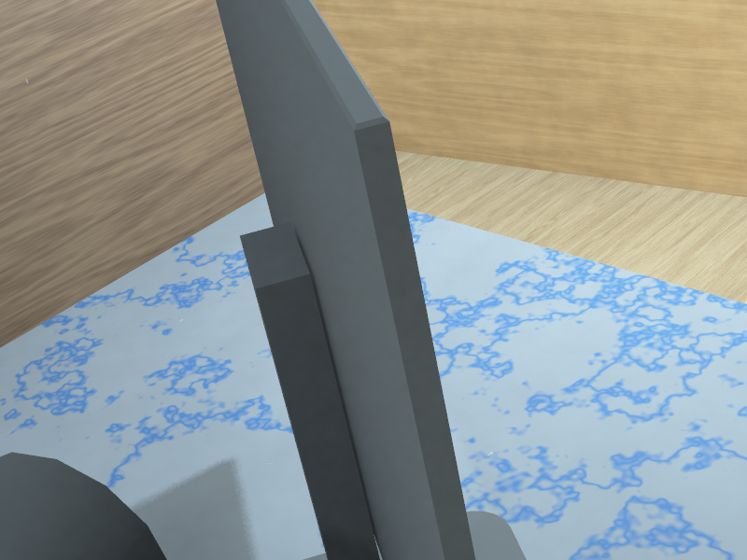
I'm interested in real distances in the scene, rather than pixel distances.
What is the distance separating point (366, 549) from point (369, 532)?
0.034 feet

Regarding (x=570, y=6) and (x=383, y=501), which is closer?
(x=383, y=501)

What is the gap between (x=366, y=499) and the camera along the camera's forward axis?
66.2cm

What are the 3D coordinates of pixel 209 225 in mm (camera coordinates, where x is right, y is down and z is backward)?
(-161, -54, -1284)

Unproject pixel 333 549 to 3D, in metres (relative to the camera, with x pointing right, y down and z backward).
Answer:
(-0.020, 0.134, -0.651)

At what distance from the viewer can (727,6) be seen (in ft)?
8.127

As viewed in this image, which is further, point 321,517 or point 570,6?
point 570,6

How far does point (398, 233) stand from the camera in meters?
0.295

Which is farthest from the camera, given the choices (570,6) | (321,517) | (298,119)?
(570,6)

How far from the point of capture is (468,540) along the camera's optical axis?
34.0 centimetres

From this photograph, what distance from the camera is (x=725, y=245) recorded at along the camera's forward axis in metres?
2.523

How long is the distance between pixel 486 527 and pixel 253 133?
285 mm

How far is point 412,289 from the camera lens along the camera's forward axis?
30.2cm

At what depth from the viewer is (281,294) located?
579 mm

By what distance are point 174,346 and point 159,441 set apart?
13.3 centimetres

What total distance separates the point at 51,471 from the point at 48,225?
26.25 inches

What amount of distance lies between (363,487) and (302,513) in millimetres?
232

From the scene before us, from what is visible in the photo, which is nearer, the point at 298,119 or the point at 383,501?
the point at 298,119

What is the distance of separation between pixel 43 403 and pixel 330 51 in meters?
0.794

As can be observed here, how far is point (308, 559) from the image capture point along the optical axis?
82.3 centimetres

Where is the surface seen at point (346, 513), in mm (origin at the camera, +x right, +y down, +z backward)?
(-13, 115, -643)

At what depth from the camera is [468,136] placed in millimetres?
3024

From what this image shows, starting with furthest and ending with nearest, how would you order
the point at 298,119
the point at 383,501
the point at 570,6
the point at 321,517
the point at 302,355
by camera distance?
1. the point at 570,6
2. the point at 321,517
3. the point at 302,355
4. the point at 383,501
5. the point at 298,119
